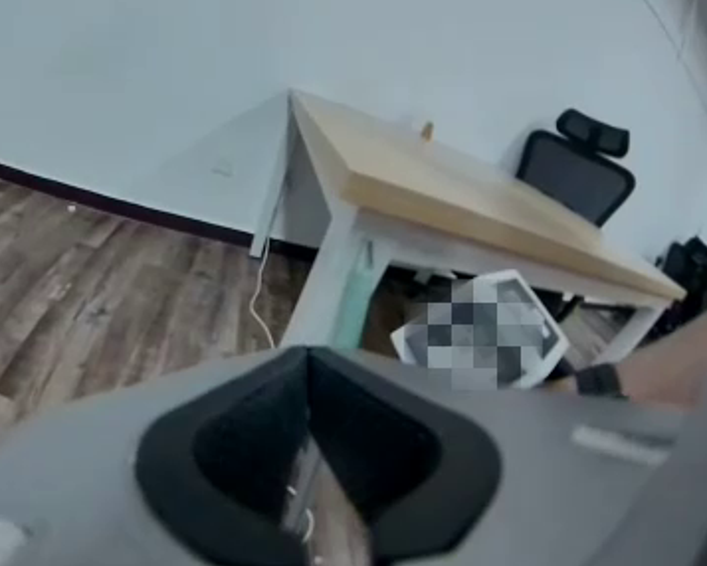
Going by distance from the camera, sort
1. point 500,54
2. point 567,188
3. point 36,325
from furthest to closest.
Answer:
point 567,188
point 500,54
point 36,325

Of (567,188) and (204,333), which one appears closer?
(204,333)

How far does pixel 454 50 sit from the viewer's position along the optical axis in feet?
3.162

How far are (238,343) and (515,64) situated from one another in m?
1.603

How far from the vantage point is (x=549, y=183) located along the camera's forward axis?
1.234 metres

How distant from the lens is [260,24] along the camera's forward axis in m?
0.741

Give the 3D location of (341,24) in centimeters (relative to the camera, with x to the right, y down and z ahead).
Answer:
(-0.6, -90.6, 81.1)

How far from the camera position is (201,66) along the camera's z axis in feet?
2.552

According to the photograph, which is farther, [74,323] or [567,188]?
[567,188]

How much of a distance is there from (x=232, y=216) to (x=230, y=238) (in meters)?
0.105

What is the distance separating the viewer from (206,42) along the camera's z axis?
729 mm

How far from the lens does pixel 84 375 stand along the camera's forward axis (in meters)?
0.604

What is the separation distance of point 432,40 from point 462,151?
0.509 m

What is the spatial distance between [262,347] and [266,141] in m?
0.765

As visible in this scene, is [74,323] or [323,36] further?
[323,36]

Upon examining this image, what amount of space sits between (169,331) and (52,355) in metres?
0.345

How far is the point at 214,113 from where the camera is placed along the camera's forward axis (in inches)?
35.62

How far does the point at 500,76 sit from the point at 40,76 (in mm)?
1970

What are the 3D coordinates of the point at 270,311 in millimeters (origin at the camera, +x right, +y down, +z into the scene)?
(-302, 114, 1099)

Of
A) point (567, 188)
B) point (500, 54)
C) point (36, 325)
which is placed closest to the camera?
point (36, 325)

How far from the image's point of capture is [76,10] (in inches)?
19.03

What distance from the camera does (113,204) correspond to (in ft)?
3.278

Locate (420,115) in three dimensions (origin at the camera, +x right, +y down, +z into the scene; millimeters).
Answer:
(303, -673, 1113)
